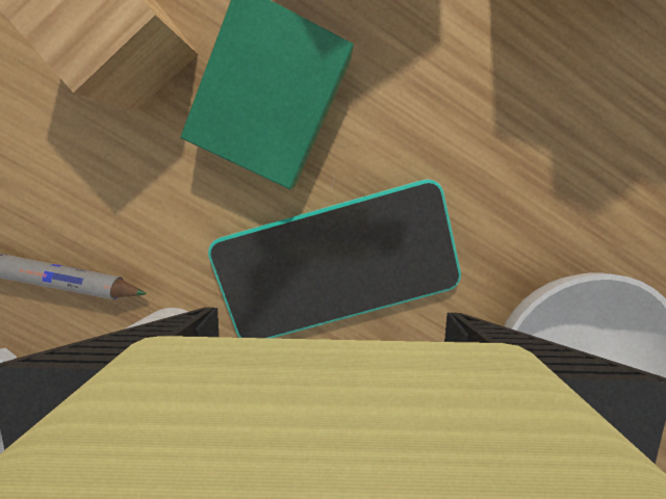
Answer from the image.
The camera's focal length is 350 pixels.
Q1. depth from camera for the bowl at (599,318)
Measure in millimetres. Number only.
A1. 232

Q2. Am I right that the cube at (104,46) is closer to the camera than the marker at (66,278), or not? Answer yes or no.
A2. yes

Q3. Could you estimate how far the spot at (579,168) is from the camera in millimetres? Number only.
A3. 216

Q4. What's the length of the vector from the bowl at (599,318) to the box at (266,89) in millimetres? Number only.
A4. 250

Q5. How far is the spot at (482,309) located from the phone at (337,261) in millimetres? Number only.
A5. 103

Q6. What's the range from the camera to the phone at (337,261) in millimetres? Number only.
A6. 218

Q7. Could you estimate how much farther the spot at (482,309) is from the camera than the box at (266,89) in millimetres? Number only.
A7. 54

